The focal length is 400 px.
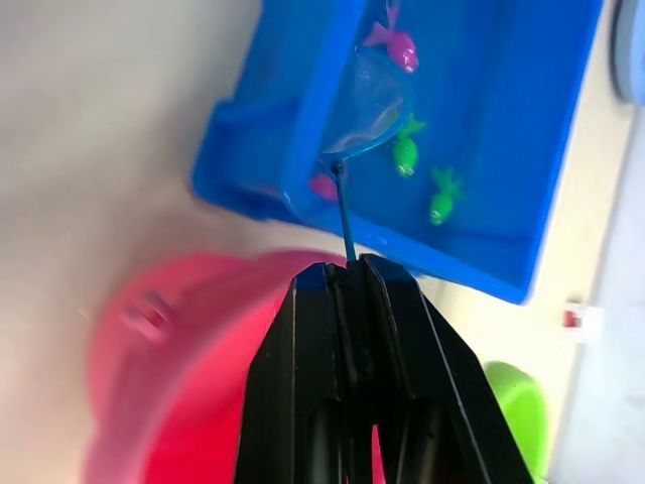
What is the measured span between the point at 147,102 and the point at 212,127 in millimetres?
28

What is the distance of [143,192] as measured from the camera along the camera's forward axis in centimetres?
16.6

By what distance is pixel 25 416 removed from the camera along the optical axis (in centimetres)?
15.0

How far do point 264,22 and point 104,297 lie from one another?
0.470ft

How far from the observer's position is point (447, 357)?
0.200 feet

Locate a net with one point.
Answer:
[365, 101]

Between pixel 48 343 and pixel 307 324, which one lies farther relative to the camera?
pixel 48 343

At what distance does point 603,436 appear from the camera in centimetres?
53.9

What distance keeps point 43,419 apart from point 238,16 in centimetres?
19.3

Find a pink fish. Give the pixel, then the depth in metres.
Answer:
[395,45], 0.217 metres

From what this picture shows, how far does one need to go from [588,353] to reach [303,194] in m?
0.608

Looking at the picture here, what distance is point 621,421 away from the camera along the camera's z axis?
0.527 meters

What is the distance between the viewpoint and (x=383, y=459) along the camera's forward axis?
0.062 meters

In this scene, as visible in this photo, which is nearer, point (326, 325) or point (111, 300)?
point (326, 325)

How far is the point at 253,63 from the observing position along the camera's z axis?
0.602ft

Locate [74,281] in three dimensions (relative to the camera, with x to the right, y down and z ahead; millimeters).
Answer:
(-98, 17, 154)

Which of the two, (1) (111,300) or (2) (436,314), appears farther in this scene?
(1) (111,300)

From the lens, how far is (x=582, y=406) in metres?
0.555

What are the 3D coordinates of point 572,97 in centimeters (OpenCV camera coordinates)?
(15.0, -8.5, 23.4)
